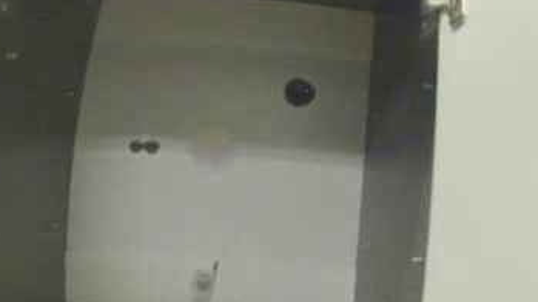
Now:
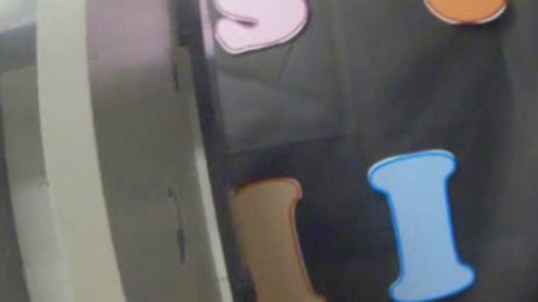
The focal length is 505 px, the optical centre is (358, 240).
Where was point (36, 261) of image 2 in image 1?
[85, 243]
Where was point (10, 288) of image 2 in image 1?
[45, 275]
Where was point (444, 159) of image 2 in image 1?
out of view
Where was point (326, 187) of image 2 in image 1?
hidden
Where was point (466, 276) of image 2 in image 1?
out of view
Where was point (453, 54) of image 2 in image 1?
out of view
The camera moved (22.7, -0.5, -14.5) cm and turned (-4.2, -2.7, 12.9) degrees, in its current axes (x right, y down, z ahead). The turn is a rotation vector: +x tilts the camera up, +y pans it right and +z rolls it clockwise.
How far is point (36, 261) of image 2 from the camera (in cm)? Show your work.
Same point in image 1: (85, 243)
Lens distortion: too large to triangulate
Depth by eye ≈ 69.9 cm
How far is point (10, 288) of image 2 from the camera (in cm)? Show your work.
Same point in image 1: (45, 275)
Lens distortion: too large to triangulate
Depth by eye ≈ 62.7 cm
